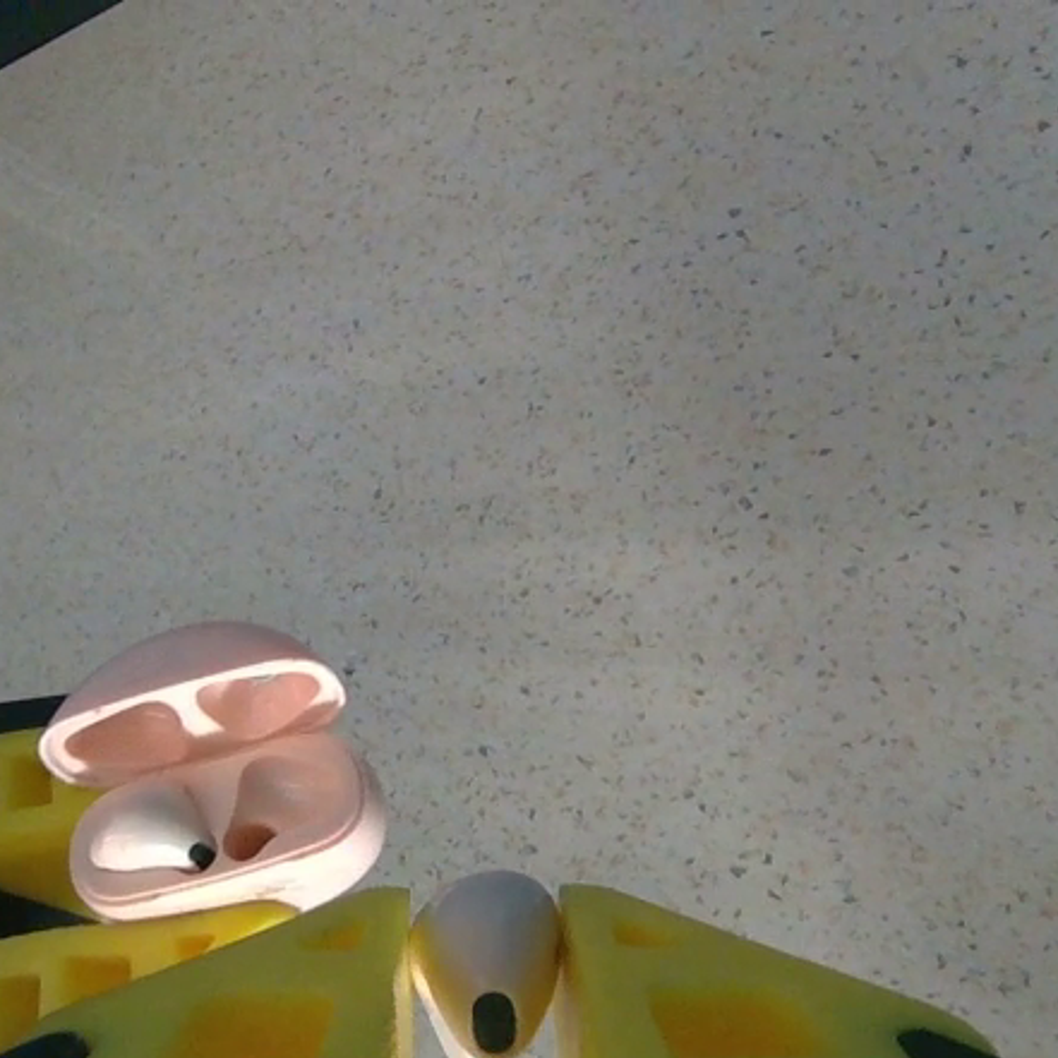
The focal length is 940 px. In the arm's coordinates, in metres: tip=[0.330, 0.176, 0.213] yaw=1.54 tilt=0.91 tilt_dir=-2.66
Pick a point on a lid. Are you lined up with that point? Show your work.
Lid: at (193, 694)
Going straight down, the gripper lands at: (882, 889)
Gap right in the image: about -0.059 m
Gap up in the image: about 0.032 m
Image right, in the arm's axes = (cos(yaw), sin(yaw)) = (cos(1.54), sin(1.54)) = (0.031, 1.000)
Image up, in the arm's axes = (-sin(yaw), cos(yaw)) = (-1.000, 0.031)
Move = gap right * image right + gap up * image up = -0.059 * (0.031, 1.000) + 0.032 * (-1.000, 0.031) = (-0.034, -0.058) m
New position = tip + move = (0.330, 0.176) + (-0.034, -0.058) = (0.296, 0.118) m
Distance to move = sqrt((-0.034)^2 + (-0.058)^2) = 0.067 m
Lined up (within 0.02 m)? 0.067 >= 0.02, so no
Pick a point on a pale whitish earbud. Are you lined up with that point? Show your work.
Pale whitish earbud: at (157, 828)
Going straight down, the gripper lands at: (882, 889)
Gap right in the image: about -0.066 m
Gap up in the image: about 0.013 m
Image right, in the arm's axes = (cos(yaw), sin(yaw)) = (cos(1.54), sin(1.54)) = (0.031, 1.000)
Image up, in the arm's axes = (-sin(yaw), cos(yaw)) = (-1.000, 0.031)
Move = gap right * image right + gap up * image up = -0.066 * (0.031, 1.000) + 0.013 * (-1.000, 0.031) = (-0.015, -0.066) m
New position = tip + move = (0.330, 0.176) + (-0.015, -0.066) = (0.315, 0.110) m
Distance to move = sqrt((-0.015)^2 + (-0.066)^2) = 0.068 m
Lined up (within 0.02 m)? 0.068 >= 0.02, so no
